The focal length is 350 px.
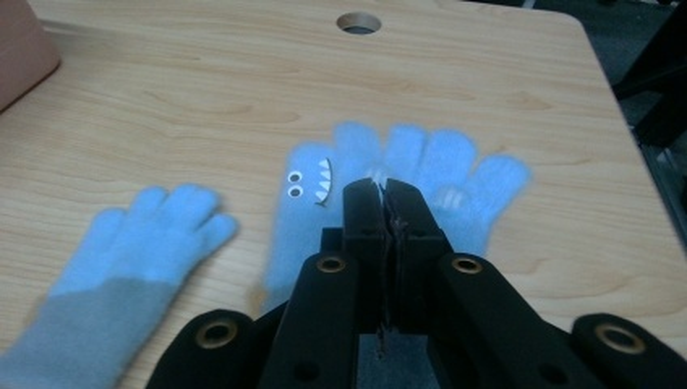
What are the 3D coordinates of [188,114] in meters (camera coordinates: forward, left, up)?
(0.289, 0.127, 0.066)

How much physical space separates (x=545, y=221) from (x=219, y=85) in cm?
28.3

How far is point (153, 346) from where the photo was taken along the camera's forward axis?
0.595ft

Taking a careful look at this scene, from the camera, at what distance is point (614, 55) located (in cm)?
146.4

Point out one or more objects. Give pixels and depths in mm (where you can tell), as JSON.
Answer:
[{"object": "wooden table", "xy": [203, 96], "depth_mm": 304}, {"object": "blue shark-face glove", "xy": [438, 164]}]

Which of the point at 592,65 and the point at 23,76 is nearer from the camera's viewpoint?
the point at 23,76

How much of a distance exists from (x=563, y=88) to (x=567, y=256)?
7.34 inches

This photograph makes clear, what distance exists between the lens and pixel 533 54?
1.186ft

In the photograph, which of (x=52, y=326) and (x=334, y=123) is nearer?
(x=52, y=326)

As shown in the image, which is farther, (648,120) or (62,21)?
(648,120)

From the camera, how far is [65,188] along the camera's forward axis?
0.788 ft

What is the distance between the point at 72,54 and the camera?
0.336 metres

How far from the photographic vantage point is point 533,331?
0.053m

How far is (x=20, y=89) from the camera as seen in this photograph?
291 millimetres

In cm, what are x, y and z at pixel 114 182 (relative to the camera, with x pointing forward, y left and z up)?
(24.4, 16.0, 0.8)

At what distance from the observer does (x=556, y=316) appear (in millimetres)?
197

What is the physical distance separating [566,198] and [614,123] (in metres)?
0.110

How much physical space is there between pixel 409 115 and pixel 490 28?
187 millimetres
